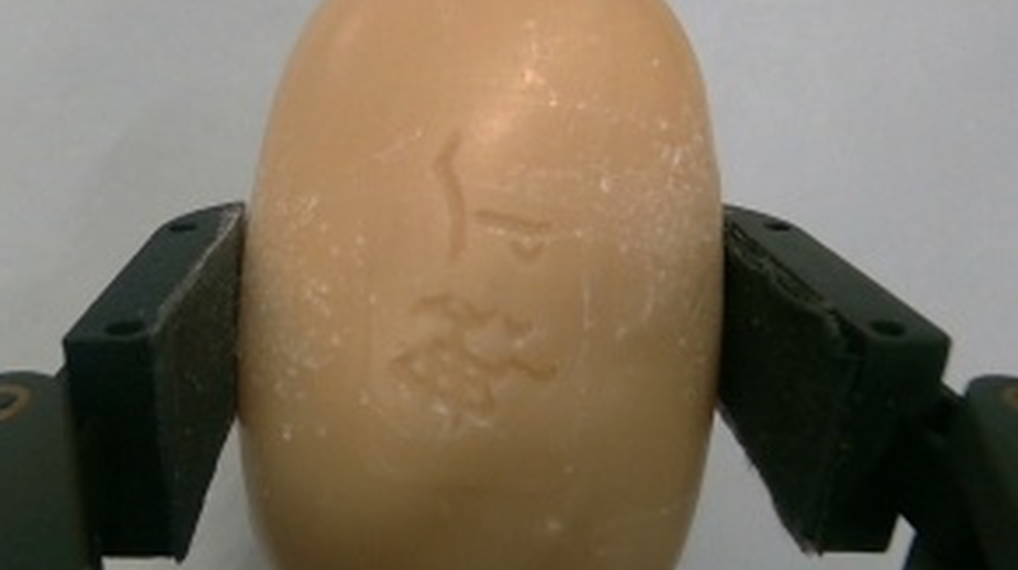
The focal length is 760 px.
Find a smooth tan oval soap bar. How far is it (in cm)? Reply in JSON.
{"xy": [481, 267], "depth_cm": 8.0}
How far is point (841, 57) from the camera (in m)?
0.160
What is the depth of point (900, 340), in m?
0.071
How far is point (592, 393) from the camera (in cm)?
8.1
